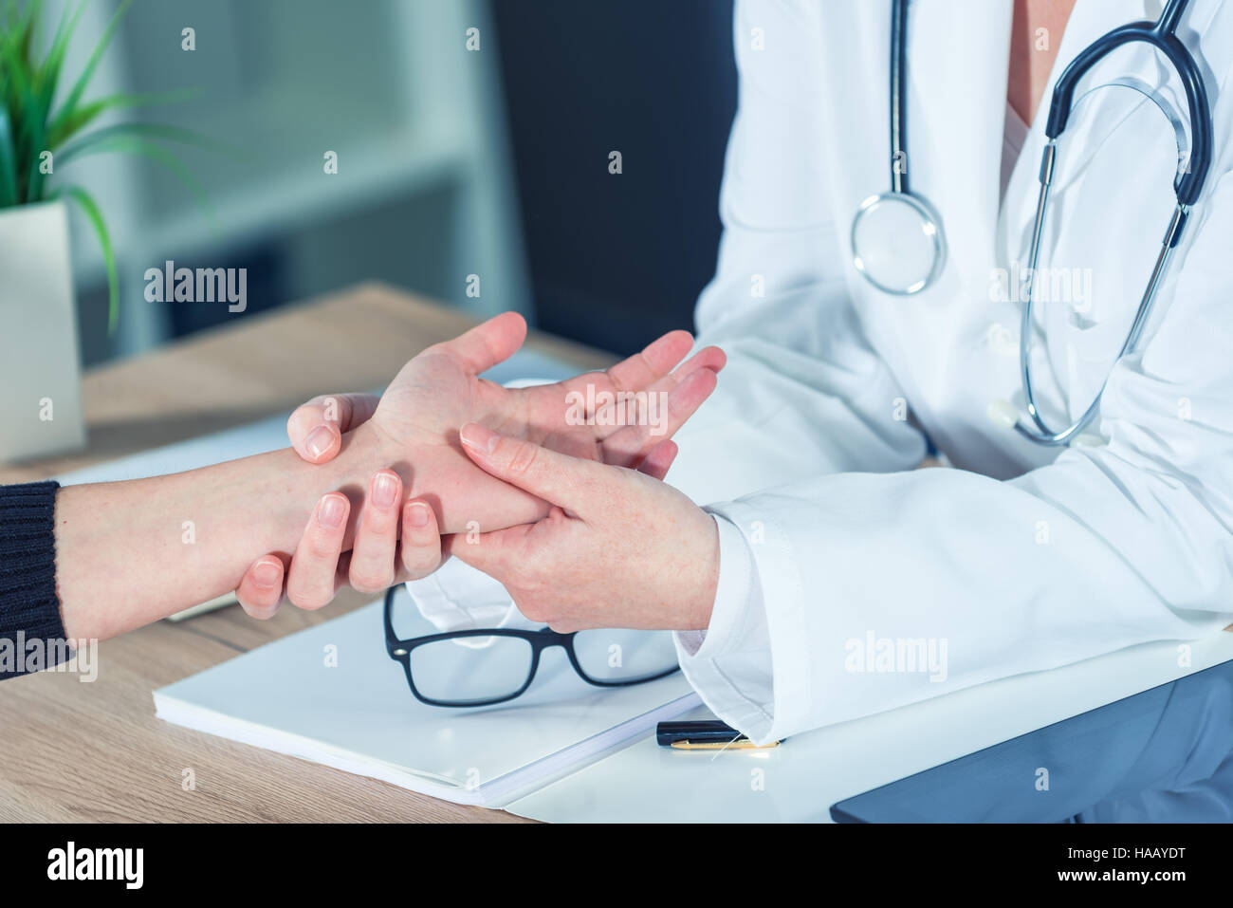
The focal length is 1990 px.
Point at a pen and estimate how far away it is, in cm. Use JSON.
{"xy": [703, 736], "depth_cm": 84.2}
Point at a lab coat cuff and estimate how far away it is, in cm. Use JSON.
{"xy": [768, 632], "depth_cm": 85.5}
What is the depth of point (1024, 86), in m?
1.037
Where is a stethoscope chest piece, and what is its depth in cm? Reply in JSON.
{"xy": [898, 243], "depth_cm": 103.1}
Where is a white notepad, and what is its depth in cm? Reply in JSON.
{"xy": [414, 728], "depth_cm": 85.7}
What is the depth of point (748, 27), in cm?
112.2
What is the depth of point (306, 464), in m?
0.932
